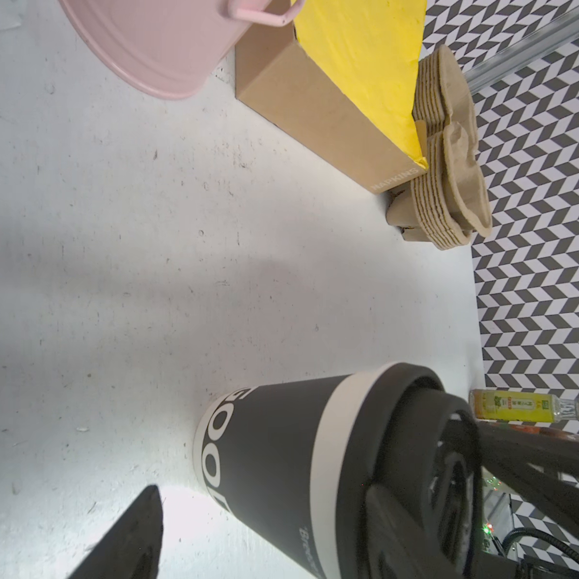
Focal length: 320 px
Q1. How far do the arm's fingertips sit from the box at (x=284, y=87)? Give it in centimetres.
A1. 25.4 centimetres.

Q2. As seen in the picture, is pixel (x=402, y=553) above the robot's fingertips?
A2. No.

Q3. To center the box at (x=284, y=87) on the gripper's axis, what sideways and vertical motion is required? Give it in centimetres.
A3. Right: 2.4 centimetres and up: 12.3 centimetres.

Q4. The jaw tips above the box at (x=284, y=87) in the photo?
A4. No.

